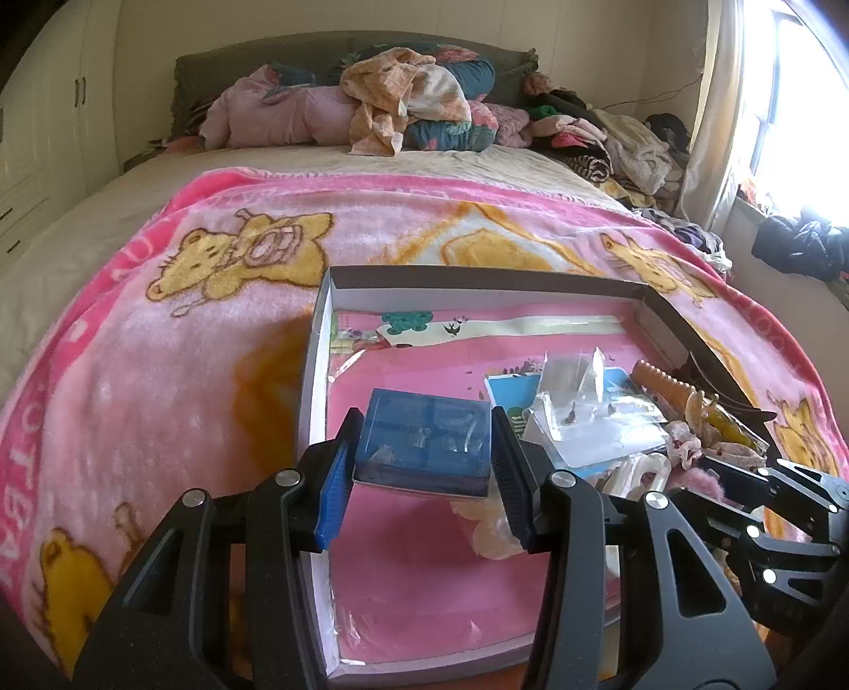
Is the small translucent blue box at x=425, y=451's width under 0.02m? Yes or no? No
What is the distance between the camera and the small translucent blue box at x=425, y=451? 0.095m
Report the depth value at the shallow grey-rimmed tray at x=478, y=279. 0.241m
